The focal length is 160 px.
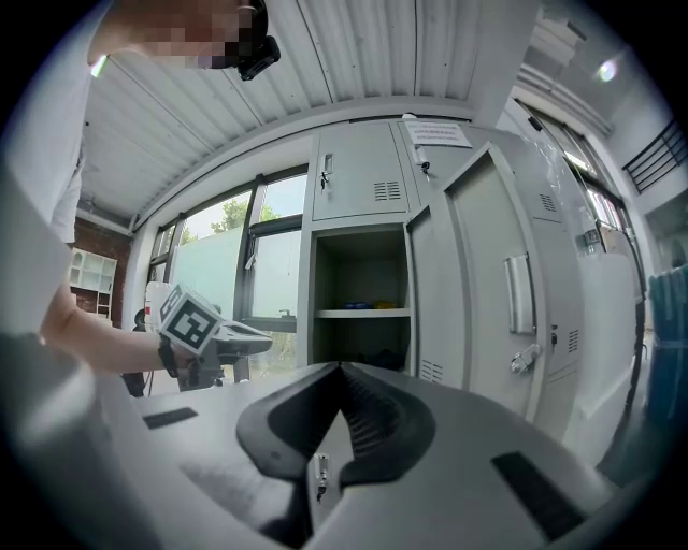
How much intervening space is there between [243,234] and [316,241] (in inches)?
49.26

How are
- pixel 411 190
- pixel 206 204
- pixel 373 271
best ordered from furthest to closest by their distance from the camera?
pixel 206 204, pixel 373 271, pixel 411 190

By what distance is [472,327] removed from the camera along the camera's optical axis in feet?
0.64

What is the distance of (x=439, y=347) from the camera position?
0.835 ft

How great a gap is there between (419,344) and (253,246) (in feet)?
4.80

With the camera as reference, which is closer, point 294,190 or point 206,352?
point 206,352

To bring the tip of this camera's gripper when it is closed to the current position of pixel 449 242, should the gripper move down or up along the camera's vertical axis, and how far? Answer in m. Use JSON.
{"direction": "up", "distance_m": 0.113}

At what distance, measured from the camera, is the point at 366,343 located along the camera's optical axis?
728 mm

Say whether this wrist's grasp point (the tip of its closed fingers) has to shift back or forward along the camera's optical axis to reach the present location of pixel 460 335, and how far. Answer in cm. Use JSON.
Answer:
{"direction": "forward", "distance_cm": 9.4}

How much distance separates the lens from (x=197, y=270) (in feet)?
4.82

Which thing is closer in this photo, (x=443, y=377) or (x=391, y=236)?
(x=443, y=377)

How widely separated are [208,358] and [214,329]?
1.88 inches

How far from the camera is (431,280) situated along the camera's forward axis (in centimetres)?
29.1

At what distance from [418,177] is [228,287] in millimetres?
1611

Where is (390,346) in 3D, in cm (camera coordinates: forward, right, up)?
(69.9, 21.4, -30.7)

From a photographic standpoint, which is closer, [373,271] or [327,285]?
[327,285]

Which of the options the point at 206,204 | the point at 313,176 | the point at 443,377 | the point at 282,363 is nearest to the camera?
the point at 443,377

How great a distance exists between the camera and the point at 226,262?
1.37 m

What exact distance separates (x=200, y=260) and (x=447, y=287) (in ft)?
7.19

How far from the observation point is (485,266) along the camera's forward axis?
18.3 centimetres

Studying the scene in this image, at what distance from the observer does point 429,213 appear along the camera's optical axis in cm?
29.1

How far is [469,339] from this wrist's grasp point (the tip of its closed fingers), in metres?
0.21

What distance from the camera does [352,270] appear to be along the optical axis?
800 millimetres

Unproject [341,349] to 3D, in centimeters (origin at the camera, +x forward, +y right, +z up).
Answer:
(74.8, -1.3, -33.9)

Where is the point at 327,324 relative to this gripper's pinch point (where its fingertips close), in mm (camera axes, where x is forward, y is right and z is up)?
(456, -52, -108)

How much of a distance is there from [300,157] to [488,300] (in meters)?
1.76

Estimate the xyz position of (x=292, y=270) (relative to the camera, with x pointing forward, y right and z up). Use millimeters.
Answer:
(1203, -389, 72)
